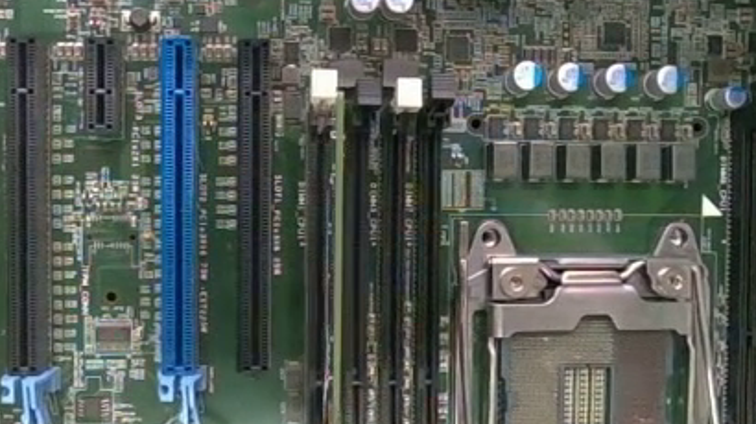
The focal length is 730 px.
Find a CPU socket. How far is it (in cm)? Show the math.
Position in the image: (587, 417)
Edge pixels: (454, 394), (716, 396)
Apparent size = √((716 - 454)² + (396 - 394)²) = 262 px
Physical size ≈ 7.8 cm
Distance = focal length · physical size / apparent size = 730 · 7.8 / 262 = 21.7 cm
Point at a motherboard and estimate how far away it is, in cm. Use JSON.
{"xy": [189, 205], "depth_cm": 19.7}
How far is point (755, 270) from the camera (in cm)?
21.1
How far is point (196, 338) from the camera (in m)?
0.201
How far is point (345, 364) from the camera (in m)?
0.205
